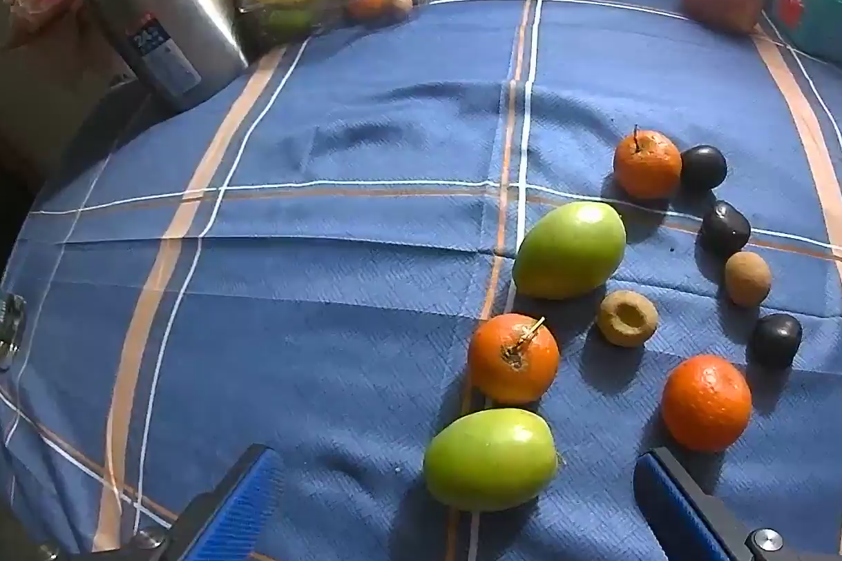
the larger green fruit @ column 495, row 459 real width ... 51mm
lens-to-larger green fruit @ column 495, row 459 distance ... 144mm
